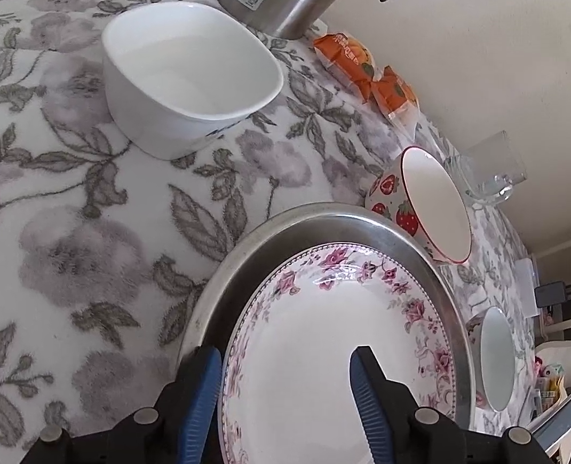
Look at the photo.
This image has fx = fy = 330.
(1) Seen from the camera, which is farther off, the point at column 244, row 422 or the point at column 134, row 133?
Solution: The point at column 134, row 133.
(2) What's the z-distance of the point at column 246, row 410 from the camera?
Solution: 14.9 centimeters.
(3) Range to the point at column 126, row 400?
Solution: 13.7 centimeters.
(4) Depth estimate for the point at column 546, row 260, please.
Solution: 63.8 centimeters.
